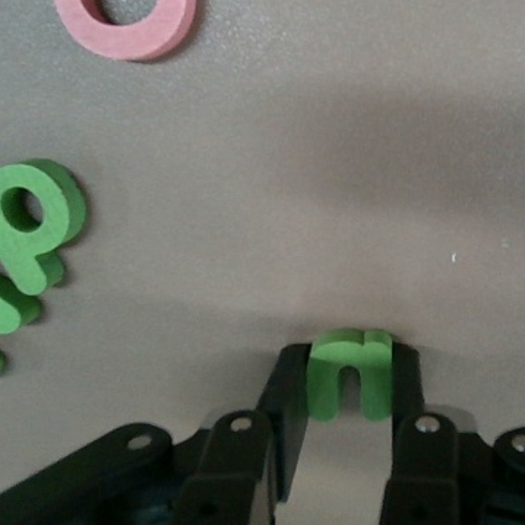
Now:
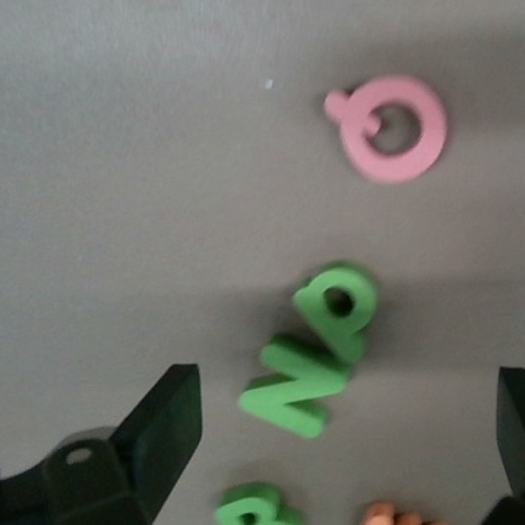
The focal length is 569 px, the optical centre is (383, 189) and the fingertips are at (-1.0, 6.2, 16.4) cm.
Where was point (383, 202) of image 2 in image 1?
[104, 85]
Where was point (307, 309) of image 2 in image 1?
out of view
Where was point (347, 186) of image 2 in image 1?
[55, 53]
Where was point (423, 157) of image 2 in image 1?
[155, 32]
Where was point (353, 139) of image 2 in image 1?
out of view
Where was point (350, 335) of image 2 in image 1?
[33, 256]
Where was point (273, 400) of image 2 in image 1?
out of view
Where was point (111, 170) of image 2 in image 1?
out of view
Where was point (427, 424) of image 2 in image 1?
[135, 398]
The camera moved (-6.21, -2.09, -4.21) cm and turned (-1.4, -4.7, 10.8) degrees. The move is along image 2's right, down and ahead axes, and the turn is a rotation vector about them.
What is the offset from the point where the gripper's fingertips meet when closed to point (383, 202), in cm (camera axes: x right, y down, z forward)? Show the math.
In image 1: (104, 85)
Lens distortion: small
With the camera's turn undone = (104, 85) rotated by (1.4, 4.7, -10.8) degrees = (144, 123)
Parallax in x = 144 - 383 = -239 px
Pixels from centre = 144 - 383 = -239 px
Depth = (focal length * move right - pixels from centre * move ahead) / parallax = (569 * (-6.21) - (-239) * (-4.21)) / (-239) = (-3533.49 - 1006.19) / (-239) = -4539.68 / (-239) = 19.0 cm
Right of the camera = (x - centre x) * depth / focal length = (383 - 383) * 19.0 / 569 = 0.0 cm
Down from the camera = (y - centre y) * depth / focal length = (202 - 189) * 19.0 / 569 = 0.4 cm
From the fingertips = (right, down, depth) - fingertips = (0.0, 0.4, 19.0) - (-1.0, 6.2, 16.4) = (1.0, -5.8, 2.6) cm
Between the fingers? no
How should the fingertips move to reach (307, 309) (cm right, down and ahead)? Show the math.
In image 1: out of view, so can't triangulate
Depth ≈ 19.2 cm
Right of the camera = (x - centre x) * depth / focal length = (307 - 383) * 19.2 / 569 = -2.6 cm
Down from the camera = (y - centre y) * depth / focal length = (309 - 189) * 19.2 / 569 = 4.0 cm
From the fingertips = (right, down, depth) - fingertips = (-2.6, 4.0, 19.2) - (-1.0, 6.2, 16.4) = (-1.6, -2.2, 2.8) cm
Between the fingers? no
